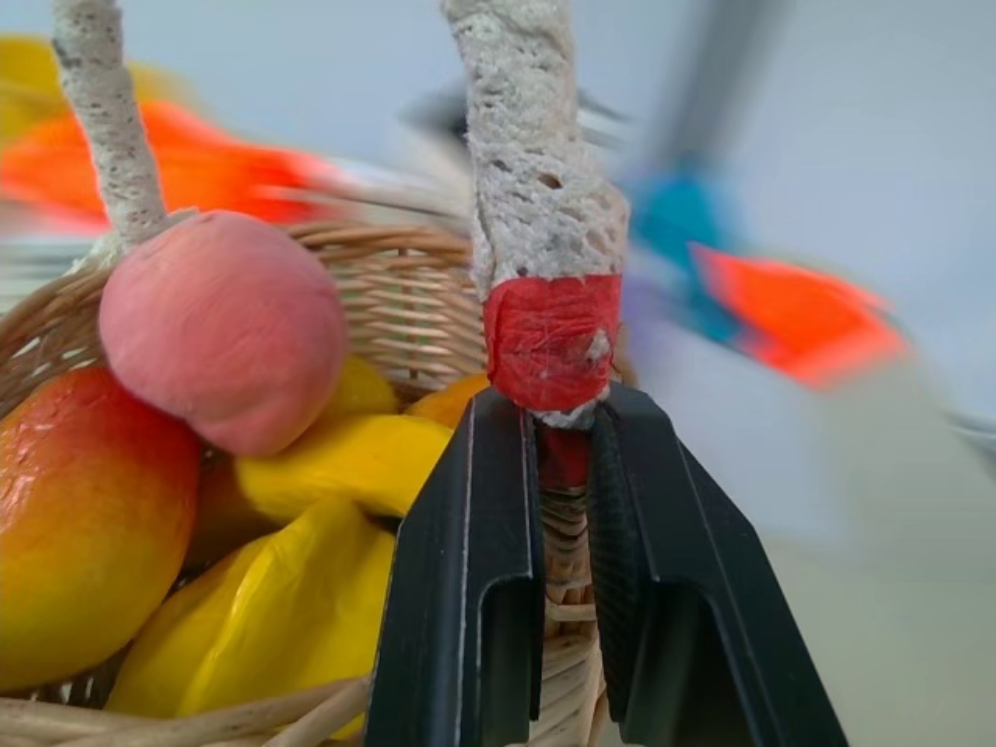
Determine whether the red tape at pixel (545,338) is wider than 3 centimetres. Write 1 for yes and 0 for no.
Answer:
0
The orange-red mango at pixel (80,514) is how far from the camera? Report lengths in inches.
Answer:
The orange-red mango at pixel (80,514) is at a depth of 5.5 inches.
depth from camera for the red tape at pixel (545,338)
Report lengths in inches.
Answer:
Measured from the camera, the red tape at pixel (545,338) is 2.9 inches away.
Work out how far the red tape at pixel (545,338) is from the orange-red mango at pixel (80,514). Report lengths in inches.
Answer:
The direct distance between the red tape at pixel (545,338) and the orange-red mango at pixel (80,514) works out to 4.9 inches.
